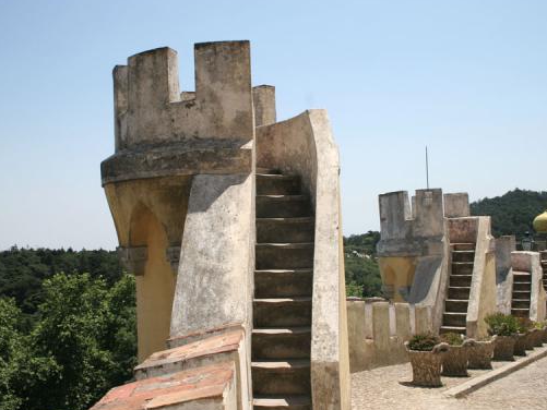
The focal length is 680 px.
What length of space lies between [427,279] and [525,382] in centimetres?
452

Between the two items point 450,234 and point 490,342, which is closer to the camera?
point 490,342

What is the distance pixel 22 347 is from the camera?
28005 mm

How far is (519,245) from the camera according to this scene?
142 ft

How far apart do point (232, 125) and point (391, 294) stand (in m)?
11.4

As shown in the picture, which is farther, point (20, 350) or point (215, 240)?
point (20, 350)

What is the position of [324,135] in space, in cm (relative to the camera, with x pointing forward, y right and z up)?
(667, 51, 68)

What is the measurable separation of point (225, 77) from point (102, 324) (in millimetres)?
27881

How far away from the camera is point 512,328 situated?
13238 millimetres

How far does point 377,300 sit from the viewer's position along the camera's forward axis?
1478 cm

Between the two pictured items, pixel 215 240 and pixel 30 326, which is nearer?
pixel 215 240

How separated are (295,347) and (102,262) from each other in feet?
171

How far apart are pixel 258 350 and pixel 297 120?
2.83 metres

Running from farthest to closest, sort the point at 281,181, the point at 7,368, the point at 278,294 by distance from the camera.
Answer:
1. the point at 7,368
2. the point at 281,181
3. the point at 278,294

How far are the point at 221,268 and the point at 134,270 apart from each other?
1.95 meters

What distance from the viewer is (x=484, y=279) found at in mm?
15223

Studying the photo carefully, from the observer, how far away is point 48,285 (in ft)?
101

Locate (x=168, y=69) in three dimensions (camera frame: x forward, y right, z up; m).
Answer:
(6.40, -0.99, 1.29)

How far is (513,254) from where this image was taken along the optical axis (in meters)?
23.6

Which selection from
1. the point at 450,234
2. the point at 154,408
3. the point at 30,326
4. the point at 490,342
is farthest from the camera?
the point at 30,326

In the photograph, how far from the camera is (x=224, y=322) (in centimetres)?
494

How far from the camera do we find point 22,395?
26960 millimetres

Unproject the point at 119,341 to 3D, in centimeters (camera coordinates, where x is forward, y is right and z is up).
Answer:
(3250, -741, -660)
